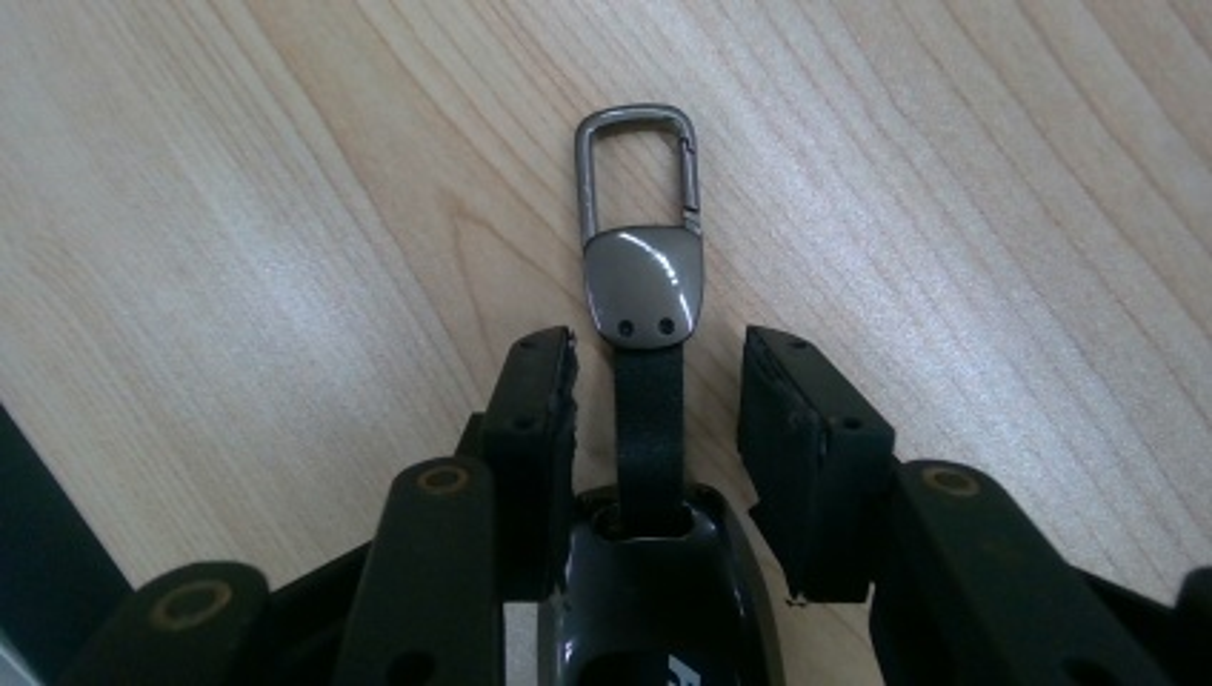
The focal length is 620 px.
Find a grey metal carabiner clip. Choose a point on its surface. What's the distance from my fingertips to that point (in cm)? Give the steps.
Where the fingertips would meet: pixel (654, 378), depth ~ 11.2 cm
Grey metal carabiner clip: pixel (641, 258), depth ~ 10.5 cm
Forward = object depth - fingertip depth = 10.5 - 11.2 = -0.7 cm
Right of the fingertips ~ -0.3 cm
Down from the fingertips ~ -2.1 cm
Total distance = sqrt(forward**2 + right**2 + down**2) = sqrt((-0.7)**2 + (-0.3)**2 + (-2.1)**2) = 2.2 cm
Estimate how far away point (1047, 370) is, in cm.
11.0
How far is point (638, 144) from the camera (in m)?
0.113
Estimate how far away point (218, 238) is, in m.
0.121
